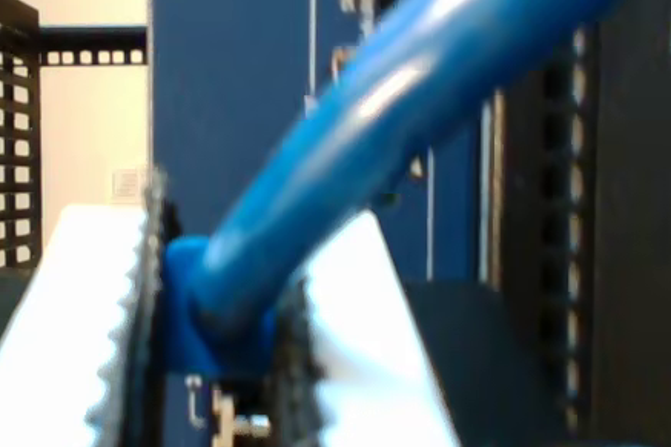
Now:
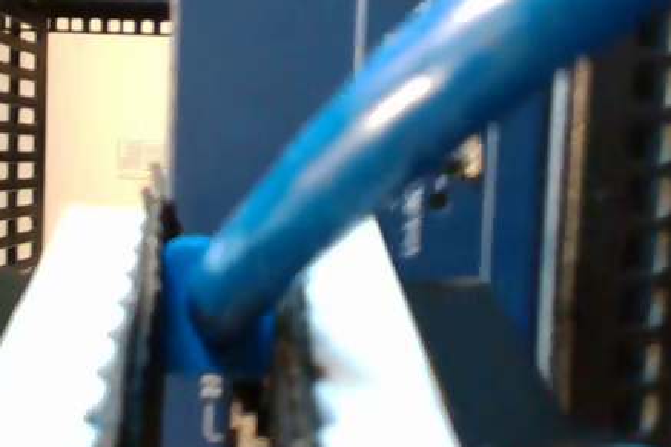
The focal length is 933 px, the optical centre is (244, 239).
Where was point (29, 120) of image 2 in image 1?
[25, 152]
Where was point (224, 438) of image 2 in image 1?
[208, 422]
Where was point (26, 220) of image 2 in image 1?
[25, 249]
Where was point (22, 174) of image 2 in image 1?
[19, 204]
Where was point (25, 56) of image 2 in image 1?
[18, 90]
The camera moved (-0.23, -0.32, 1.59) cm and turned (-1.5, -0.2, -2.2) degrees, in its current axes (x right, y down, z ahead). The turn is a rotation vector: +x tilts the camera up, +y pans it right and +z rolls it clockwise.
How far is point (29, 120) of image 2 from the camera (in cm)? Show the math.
Match in image 1: (25, 152)
Lens distortion: small
Without the rotation = (25, 152) rotated by (1.5, 0.2, 2.2) degrees = (32, 119)
Parallax in x = 32 - 29 = 3 px, too small to triangulate
Depth by eye ~ 63.8 cm
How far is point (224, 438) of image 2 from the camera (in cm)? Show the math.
Match in image 1: (208, 422)
Lens distortion: small
Without the rotation = (208, 422) rotated by (1.5, 0.2, 2.2) degrees = (205, 395)
Parallax in y = 395 - 438 = -43 px
Pixels from centre = 395 - 239 = 156 px
Depth = (focal length * move down - pixels from centre * move ahead) / parallax = (933 * (-0.32) - 156 * 1.59) / (-43) = (-298.56 - 248.04) / (-43) = -546.6 / (-43) = 12.7 cm
